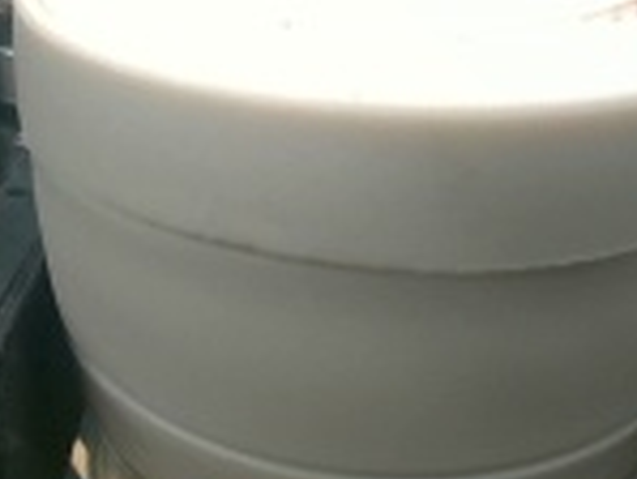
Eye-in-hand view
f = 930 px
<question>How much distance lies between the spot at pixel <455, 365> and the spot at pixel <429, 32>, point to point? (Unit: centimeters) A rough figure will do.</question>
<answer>about 2 cm</answer>
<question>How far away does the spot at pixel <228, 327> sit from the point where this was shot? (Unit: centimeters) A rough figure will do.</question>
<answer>about 6 cm</answer>
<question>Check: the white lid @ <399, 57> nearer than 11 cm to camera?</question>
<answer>yes</answer>
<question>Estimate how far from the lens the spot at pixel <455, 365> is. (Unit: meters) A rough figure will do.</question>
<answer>about 0.06 m</answer>
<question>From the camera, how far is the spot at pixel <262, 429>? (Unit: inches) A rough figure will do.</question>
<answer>about 3 in</answer>
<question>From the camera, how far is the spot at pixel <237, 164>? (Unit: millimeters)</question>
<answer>about 57 mm</answer>
